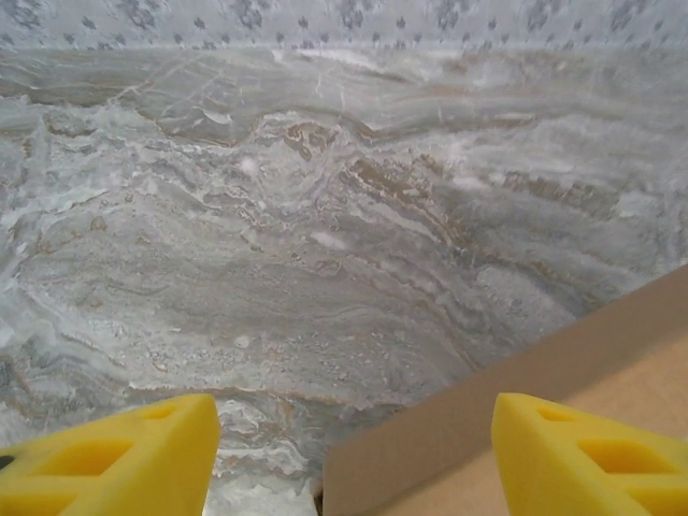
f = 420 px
- The spot at (405, 52) vs the spot at (347, 429): how much deeper into the scene is the first?
- 7.5 inches
- Say which is nearer to the lens: the spot at (244, 321) or the spot at (667, 133).
- the spot at (244, 321)
- Does the camera see the spot at (588, 34) from a shorter distance than the spot at (46, 128)?
- no
- Is the separation between the spot at (213, 443) and the camera under 3 inches?
- no
